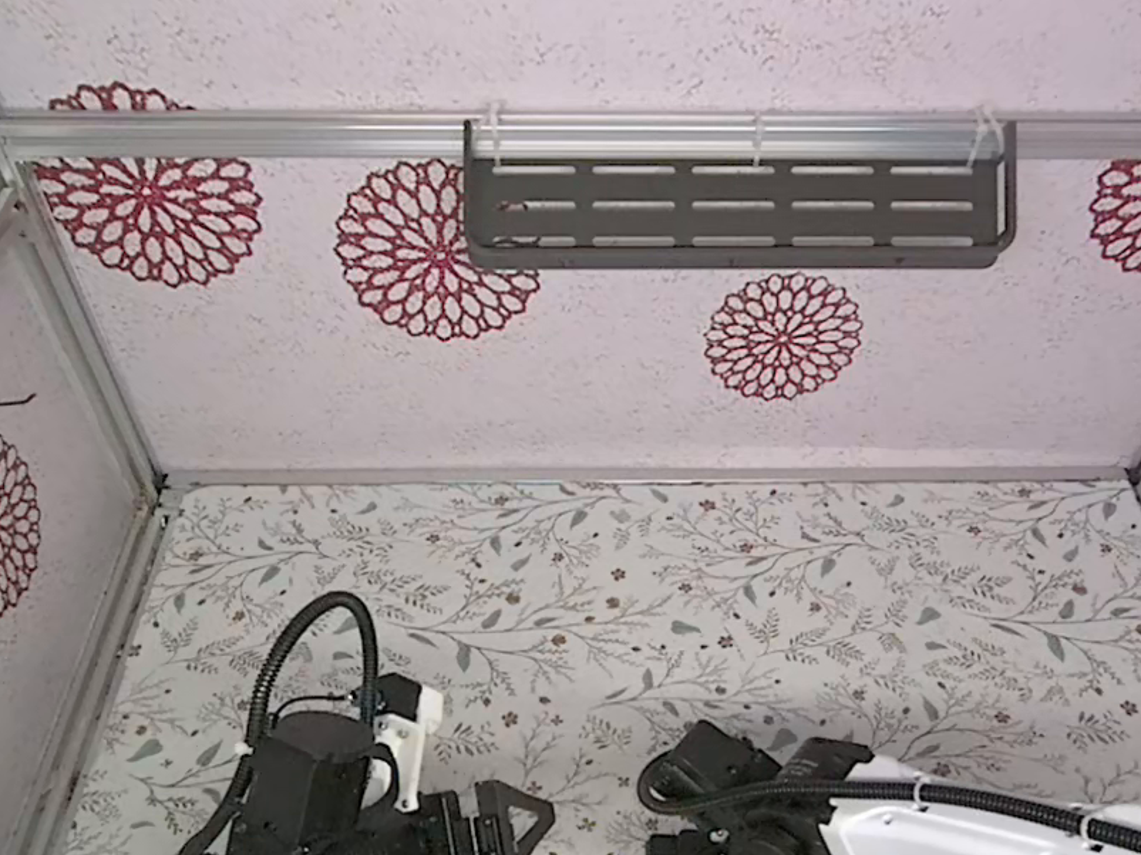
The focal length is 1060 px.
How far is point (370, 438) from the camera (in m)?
1.23
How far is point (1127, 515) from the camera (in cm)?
121.0
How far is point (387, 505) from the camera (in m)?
1.21
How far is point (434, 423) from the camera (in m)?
1.21
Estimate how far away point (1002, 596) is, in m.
1.13
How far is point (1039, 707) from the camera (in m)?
1.04
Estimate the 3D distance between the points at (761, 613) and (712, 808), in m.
0.43
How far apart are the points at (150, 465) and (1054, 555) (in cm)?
104.1
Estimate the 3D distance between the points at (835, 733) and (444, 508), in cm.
50.3
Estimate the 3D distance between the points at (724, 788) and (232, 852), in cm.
30.7
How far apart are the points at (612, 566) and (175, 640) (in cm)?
46.2
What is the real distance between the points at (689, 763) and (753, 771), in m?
0.04
